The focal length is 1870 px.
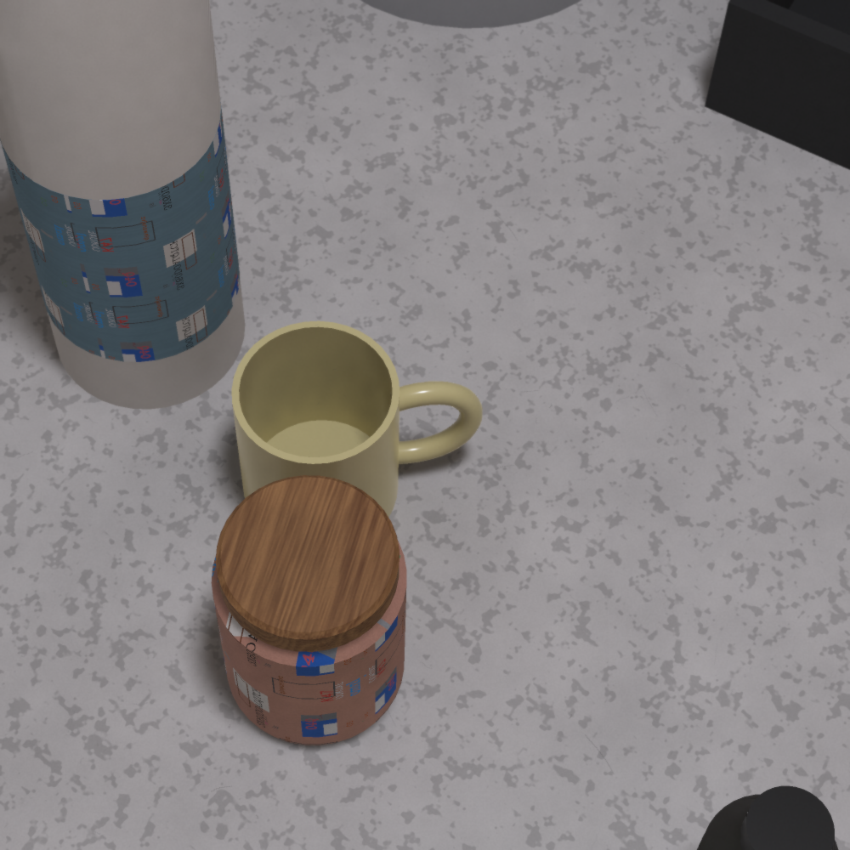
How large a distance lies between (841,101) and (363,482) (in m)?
0.313

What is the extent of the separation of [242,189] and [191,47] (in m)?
0.239

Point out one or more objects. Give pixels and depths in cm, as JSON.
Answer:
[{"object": "mug", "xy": [335, 410], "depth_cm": 83.6}]

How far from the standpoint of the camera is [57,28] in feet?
2.112

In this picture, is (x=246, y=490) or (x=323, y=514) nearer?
(x=323, y=514)

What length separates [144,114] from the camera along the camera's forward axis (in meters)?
0.682

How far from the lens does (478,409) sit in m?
0.792

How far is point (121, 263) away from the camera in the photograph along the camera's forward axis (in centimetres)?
75.3

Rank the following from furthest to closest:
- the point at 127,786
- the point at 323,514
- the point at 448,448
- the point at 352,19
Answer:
the point at 352,19
the point at 448,448
the point at 127,786
the point at 323,514

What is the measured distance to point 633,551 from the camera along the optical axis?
818 millimetres

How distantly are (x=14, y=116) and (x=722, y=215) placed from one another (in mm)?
372

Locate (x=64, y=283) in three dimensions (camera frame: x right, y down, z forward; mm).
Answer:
(-150, -59, 777)

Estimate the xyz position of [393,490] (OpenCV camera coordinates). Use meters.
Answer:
(-0.014, 0.028, 0.813)

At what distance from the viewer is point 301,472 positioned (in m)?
0.752

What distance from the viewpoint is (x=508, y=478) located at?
836 mm

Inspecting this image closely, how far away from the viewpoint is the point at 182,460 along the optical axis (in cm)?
83.7

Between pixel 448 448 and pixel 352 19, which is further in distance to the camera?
pixel 352 19

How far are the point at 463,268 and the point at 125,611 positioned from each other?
0.233m
